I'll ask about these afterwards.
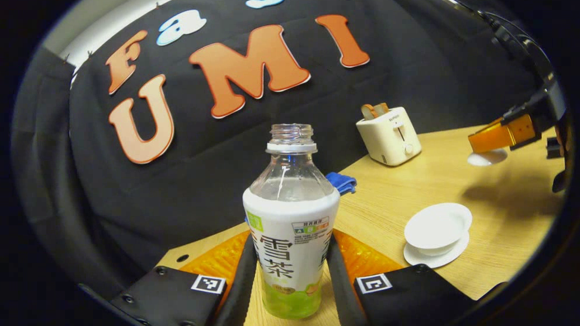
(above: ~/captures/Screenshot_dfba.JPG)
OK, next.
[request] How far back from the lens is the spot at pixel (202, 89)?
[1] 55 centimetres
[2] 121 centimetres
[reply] [1]
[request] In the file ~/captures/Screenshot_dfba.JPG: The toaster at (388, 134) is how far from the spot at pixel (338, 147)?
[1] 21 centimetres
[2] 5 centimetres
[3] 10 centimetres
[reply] [1]
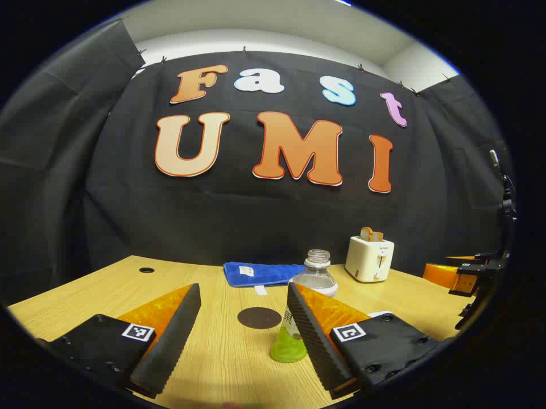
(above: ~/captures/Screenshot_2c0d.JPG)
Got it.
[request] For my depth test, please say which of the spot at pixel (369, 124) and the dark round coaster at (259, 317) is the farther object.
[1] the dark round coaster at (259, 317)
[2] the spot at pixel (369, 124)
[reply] [2]
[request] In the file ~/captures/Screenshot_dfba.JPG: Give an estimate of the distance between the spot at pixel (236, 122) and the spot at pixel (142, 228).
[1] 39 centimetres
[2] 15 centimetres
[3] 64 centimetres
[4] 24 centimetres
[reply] [3]
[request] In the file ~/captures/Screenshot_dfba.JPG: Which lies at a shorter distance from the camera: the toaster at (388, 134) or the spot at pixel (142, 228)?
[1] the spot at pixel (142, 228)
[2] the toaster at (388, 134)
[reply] [2]
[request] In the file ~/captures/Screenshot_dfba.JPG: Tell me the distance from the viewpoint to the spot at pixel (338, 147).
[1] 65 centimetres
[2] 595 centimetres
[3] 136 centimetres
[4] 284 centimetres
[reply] [1]
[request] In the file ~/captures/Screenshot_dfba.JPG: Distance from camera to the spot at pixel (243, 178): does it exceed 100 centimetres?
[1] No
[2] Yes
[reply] [1]
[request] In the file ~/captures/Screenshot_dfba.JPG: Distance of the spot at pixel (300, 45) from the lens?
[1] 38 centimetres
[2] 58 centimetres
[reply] [2]
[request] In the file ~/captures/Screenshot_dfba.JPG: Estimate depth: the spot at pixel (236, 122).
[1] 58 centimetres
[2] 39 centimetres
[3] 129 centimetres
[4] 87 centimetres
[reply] [1]
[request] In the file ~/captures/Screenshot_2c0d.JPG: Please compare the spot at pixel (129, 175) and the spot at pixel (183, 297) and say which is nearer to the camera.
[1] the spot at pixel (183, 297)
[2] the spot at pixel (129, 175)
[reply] [1]
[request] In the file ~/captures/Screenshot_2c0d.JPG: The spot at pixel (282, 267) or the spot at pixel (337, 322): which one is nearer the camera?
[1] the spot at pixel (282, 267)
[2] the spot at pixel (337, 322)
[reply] [2]
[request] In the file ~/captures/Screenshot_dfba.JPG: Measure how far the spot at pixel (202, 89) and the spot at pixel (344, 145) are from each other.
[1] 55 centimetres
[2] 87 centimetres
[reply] [1]
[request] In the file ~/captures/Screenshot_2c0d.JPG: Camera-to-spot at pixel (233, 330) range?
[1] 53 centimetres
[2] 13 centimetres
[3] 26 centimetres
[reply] [3]
